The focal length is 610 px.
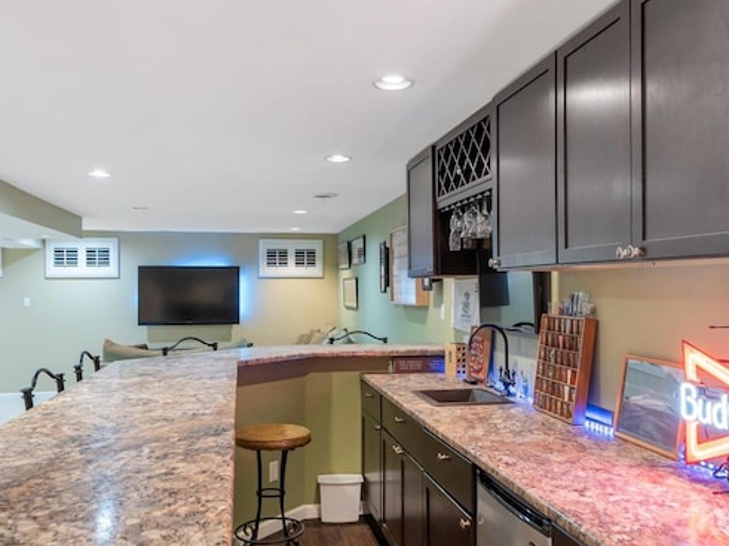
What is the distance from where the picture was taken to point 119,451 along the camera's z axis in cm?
176

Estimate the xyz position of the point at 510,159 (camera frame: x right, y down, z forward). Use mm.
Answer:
(568, -443, 2376)

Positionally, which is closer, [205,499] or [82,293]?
[205,499]

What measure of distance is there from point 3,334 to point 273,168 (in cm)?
668

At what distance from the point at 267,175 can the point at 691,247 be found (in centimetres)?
369

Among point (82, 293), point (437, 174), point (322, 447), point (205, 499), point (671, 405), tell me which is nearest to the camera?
point (205, 499)

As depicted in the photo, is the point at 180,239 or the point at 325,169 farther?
the point at 180,239

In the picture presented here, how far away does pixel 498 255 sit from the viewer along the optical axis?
2510mm

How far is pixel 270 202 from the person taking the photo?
621 cm

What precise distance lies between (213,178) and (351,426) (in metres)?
2.19

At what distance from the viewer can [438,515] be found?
8.31ft

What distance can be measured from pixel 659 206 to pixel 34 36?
2.05 meters

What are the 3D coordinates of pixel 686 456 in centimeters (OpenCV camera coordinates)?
(90, 51, 168)

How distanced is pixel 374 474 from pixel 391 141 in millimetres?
2008

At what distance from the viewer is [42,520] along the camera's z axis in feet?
4.20

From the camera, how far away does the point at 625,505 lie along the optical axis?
5.01 feet

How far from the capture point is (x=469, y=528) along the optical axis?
2177 millimetres

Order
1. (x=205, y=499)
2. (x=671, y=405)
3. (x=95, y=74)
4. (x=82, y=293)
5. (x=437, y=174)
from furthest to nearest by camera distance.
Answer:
(x=82, y=293) → (x=437, y=174) → (x=95, y=74) → (x=671, y=405) → (x=205, y=499)

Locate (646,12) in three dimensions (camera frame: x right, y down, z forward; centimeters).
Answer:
(71, -66, 153)

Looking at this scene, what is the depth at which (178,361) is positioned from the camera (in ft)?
12.4

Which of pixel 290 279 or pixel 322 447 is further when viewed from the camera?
pixel 290 279

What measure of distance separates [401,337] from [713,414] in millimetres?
4532

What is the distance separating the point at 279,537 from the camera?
12.4ft
